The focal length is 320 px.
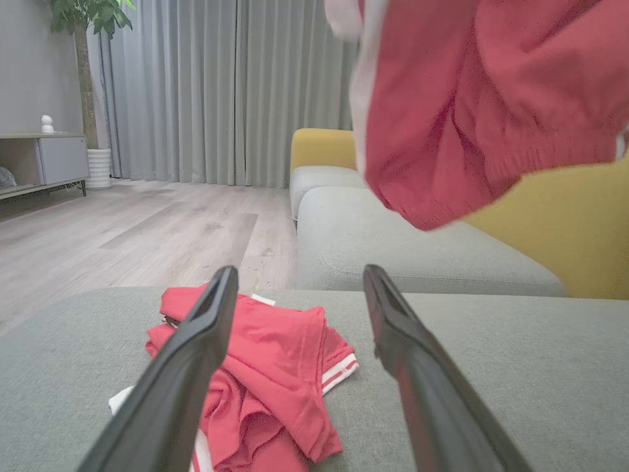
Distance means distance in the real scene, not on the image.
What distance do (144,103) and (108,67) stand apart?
49.1cm

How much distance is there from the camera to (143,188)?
305.1cm

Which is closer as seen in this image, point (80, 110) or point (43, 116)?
point (43, 116)

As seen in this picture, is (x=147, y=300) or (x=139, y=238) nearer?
(x=147, y=300)

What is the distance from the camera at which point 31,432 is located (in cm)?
20.1

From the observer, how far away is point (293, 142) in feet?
9.568

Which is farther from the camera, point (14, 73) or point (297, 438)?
point (14, 73)

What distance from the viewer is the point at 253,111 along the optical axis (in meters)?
3.493

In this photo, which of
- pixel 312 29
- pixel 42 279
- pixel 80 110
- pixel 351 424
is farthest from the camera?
pixel 312 29

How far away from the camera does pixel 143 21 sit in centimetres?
315.6

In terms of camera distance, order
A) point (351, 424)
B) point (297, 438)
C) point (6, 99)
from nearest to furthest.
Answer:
point (297, 438)
point (351, 424)
point (6, 99)

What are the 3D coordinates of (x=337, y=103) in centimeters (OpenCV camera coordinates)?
(25.1, -143.9, 355.9)

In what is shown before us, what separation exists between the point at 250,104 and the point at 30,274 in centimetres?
280.8

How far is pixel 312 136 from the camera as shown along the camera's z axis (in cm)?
281.7

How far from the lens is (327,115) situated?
3.577 m

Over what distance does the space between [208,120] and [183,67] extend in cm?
57.8

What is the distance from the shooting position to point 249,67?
3.376 meters

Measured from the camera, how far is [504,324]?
397mm

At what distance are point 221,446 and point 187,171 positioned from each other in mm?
3762

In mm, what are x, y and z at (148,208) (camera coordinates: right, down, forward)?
(-1254, -212, 2358)

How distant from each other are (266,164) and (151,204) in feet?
4.978

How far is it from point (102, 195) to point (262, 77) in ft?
6.507

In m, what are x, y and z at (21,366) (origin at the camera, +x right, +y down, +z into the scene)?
(-0.263, 0.118, 0.261)
